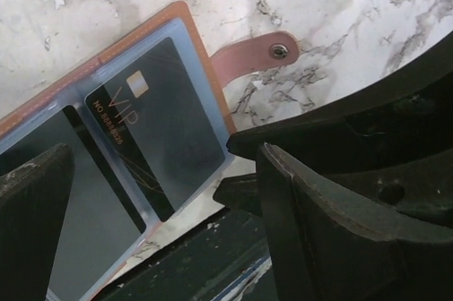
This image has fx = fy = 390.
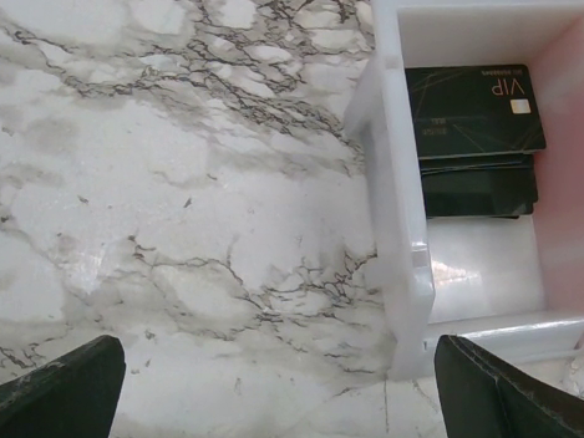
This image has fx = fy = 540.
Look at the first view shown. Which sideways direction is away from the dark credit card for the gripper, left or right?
Right.
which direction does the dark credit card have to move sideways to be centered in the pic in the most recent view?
Left.
